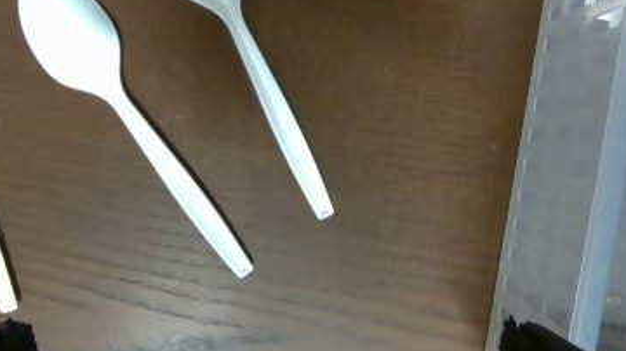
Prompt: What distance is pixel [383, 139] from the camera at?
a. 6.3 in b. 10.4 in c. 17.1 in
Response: b.

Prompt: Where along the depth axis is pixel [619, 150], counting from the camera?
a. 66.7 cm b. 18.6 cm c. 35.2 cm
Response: b.

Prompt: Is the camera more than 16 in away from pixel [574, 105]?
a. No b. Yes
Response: a.

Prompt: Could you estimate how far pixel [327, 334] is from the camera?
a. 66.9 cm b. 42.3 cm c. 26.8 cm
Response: c.

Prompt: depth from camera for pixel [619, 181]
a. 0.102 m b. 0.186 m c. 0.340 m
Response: b.

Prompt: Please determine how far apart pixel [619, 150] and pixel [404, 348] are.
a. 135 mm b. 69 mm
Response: a.

